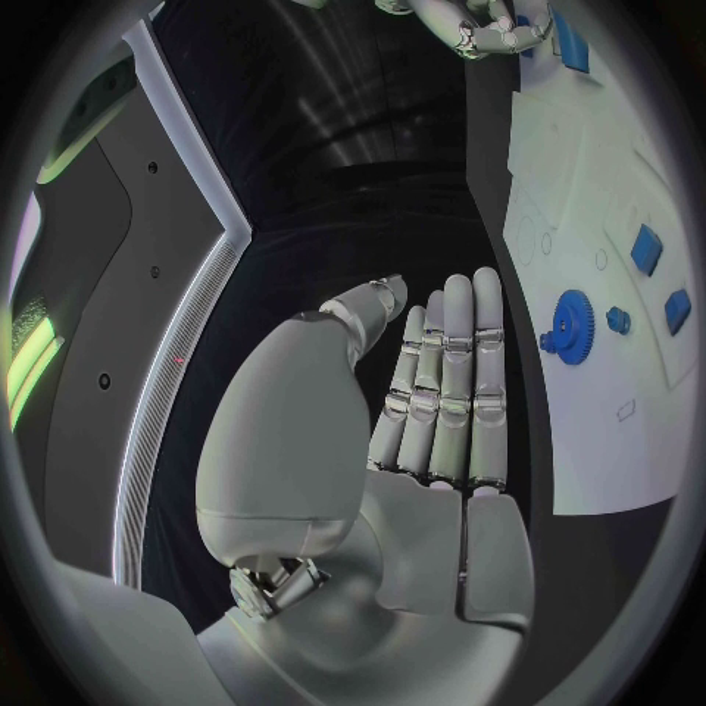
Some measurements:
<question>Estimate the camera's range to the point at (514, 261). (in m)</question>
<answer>0.276 metres.</answer>
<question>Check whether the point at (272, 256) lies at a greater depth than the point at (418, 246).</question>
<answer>Yes.</answer>
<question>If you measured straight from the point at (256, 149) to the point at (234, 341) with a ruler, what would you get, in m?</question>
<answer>1.230 metres.</answer>
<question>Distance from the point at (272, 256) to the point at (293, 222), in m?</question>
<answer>0.301 metres.</answer>
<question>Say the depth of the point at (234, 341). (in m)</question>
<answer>1.027 metres.</answer>
